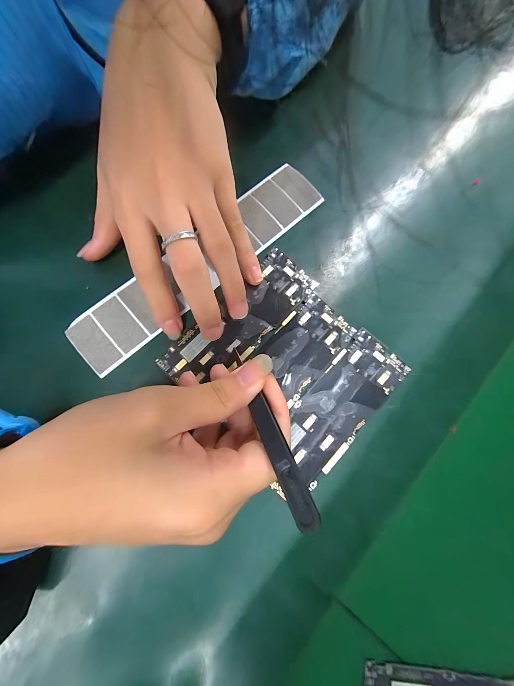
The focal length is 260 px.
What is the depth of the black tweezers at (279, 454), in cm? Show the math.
Opposite edges: (254, 398), (313, 531)
Real size parallel to the image plane ≈ 7.9 cm
Size in pixels = √((313 - 254)² + (531 - 398)²) = 145 px
Distance from the camera = focal length · real size / size in pixels = 260 · 7.9 / 145 = 14.2 cm
